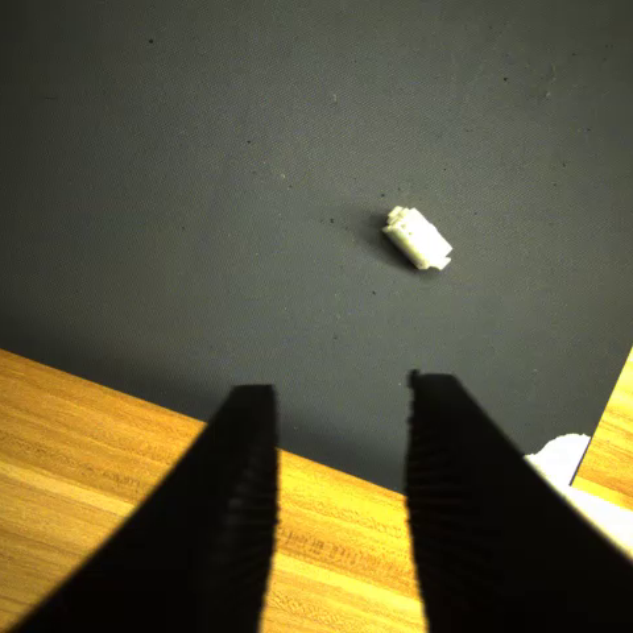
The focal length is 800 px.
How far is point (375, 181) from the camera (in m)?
0.27
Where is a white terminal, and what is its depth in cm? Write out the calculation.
Location: (416, 236)
Edges: (390, 211), (445, 267)
Span in pixels = √((445 − 390)² + (267 − 211)²) = 78 px
Physical span ≈ 2.6 cm
Distance from the camera = focal length × physical span / span in pixels = 800 × 2.6 / 78 = 26.7 cm
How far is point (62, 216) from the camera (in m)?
0.26
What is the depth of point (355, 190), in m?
0.27
